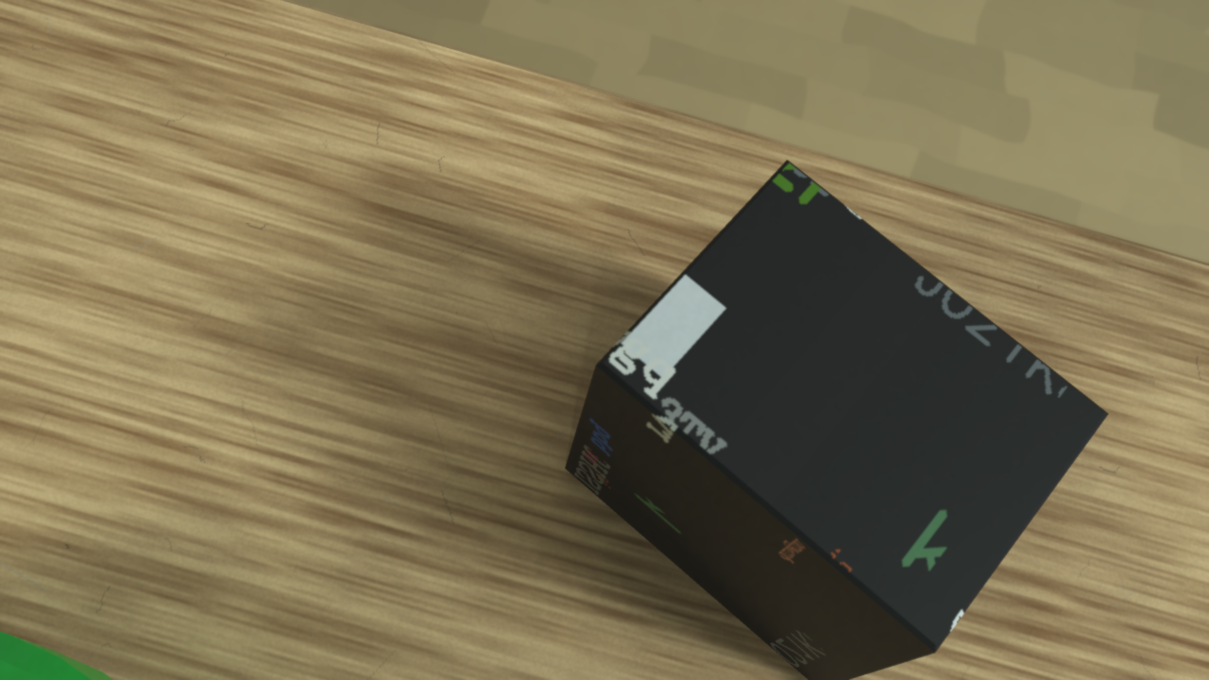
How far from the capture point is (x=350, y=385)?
0.27 m

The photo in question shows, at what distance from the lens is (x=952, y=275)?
0.954 ft

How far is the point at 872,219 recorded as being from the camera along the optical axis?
29.4 centimetres

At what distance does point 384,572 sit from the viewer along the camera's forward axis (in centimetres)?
25.4

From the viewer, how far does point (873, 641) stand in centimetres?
20.7

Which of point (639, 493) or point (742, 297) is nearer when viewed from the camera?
point (742, 297)

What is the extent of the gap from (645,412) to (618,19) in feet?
3.25

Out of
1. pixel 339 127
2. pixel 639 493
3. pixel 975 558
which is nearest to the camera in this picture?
pixel 975 558

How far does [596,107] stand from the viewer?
11.67 inches

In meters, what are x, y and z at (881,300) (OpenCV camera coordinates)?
(0.047, -0.007, 0.210)

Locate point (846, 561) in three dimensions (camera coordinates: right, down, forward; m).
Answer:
(0.038, 0.034, 0.194)

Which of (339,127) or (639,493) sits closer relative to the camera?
(639,493)

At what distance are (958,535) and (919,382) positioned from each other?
26mm

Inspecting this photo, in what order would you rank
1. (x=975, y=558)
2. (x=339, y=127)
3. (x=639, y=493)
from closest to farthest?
(x=975, y=558)
(x=639, y=493)
(x=339, y=127)

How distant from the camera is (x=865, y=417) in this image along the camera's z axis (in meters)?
0.20

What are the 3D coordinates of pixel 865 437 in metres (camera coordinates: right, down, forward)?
(0.042, 0.016, 0.201)

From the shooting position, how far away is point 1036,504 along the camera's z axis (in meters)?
0.20

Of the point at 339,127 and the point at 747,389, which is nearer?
the point at 747,389

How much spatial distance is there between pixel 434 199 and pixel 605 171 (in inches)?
1.59

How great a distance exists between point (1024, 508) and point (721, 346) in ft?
0.18

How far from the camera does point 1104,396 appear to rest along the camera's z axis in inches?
11.19

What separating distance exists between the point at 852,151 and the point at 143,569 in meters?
0.95
